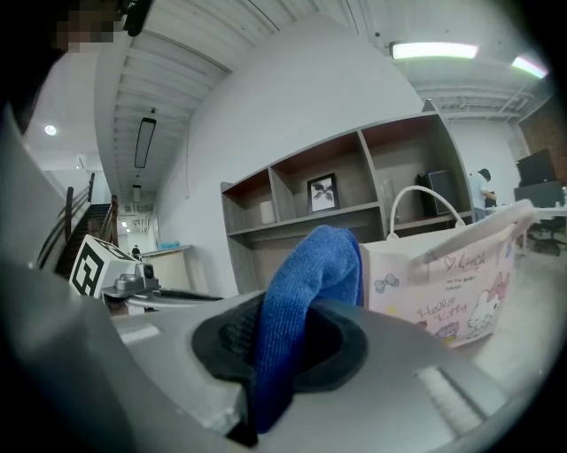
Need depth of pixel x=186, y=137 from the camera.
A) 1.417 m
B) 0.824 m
A) 1.417 m
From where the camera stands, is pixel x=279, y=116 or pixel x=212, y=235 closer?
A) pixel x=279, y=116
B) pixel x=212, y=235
A) pixel x=279, y=116
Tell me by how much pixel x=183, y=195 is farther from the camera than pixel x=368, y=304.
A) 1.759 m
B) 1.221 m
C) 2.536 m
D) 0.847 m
B) 1.221 m
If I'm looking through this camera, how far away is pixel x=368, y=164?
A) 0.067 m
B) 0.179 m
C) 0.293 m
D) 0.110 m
C) 0.293 m
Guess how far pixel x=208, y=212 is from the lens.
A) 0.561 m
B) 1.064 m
B) 1.064 m
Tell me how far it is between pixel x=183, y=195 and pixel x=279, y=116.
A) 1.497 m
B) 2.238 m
A) 1.497 m
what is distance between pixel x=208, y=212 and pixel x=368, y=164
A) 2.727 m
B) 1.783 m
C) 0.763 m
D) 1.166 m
D) 1.166 m
